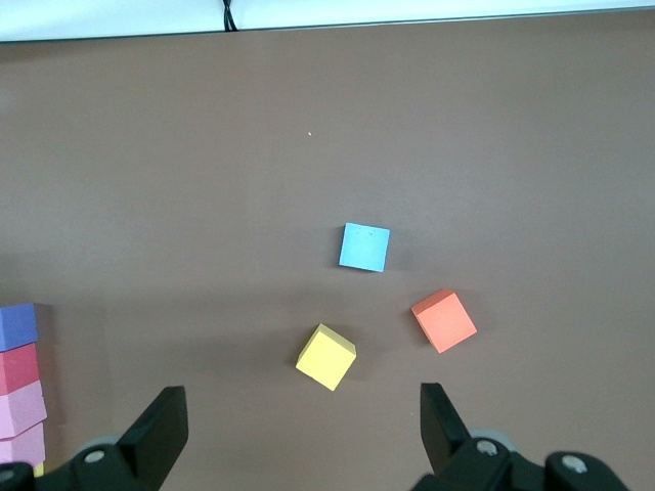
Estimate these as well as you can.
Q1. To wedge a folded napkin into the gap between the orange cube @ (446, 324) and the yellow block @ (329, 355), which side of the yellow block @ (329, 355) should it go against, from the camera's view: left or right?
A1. right

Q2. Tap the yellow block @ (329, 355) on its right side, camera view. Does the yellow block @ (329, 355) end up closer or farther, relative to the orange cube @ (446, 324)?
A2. farther

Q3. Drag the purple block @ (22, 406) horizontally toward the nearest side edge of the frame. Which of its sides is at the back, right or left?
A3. right

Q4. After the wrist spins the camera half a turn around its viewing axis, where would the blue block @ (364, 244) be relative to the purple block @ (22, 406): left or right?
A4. left

